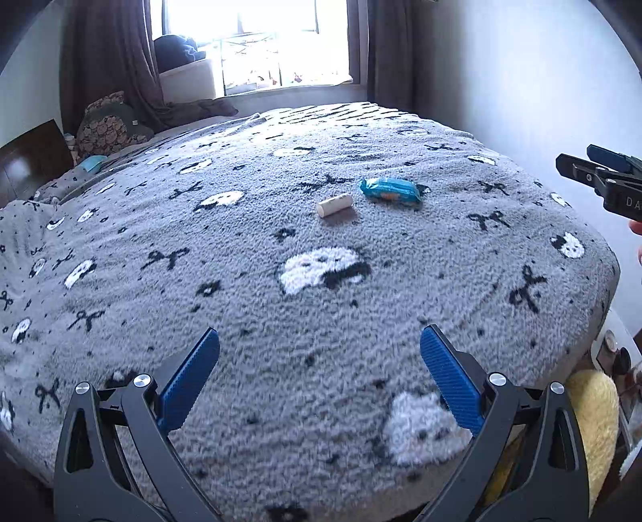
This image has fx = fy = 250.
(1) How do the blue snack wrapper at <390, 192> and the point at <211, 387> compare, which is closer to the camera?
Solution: the point at <211, 387>
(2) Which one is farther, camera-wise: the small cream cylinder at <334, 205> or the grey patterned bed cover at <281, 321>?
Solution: the small cream cylinder
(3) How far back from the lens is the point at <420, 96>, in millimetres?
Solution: 1456 millimetres
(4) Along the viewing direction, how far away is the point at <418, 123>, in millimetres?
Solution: 730 millimetres
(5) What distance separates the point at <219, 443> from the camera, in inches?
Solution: 5.3 inches
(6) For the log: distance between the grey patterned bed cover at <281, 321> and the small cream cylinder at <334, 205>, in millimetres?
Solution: 187 millimetres
